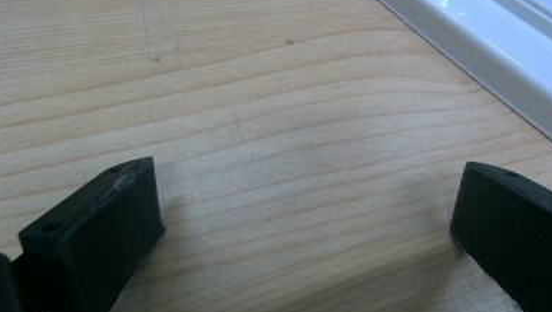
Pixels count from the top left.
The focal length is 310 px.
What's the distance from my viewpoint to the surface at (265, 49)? approx. 129 mm
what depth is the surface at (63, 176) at approx. 103 mm
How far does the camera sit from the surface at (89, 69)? approx. 123 mm
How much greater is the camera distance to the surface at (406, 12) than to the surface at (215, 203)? approx. 36 mm
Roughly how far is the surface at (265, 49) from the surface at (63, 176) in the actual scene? approx. 88 mm
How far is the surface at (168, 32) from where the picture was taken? approx. 133 mm
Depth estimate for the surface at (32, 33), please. approx. 132 mm
